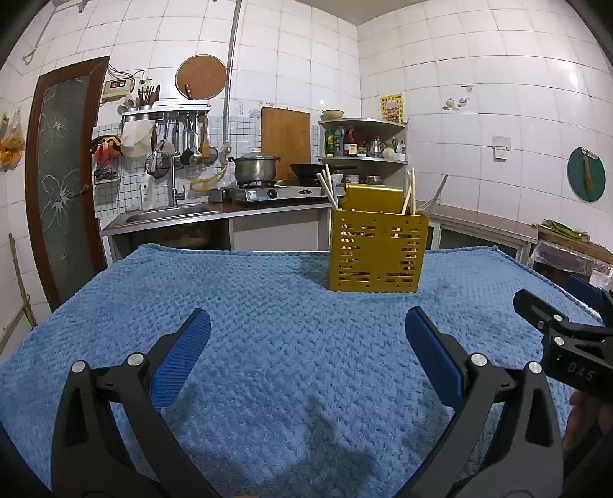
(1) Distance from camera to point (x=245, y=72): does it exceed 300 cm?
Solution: no
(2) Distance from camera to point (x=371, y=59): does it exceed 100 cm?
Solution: yes
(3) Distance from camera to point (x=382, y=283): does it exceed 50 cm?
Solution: no
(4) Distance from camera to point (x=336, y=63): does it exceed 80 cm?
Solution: yes
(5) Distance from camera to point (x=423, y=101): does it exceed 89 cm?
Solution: yes
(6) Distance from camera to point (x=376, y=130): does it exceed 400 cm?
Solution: no
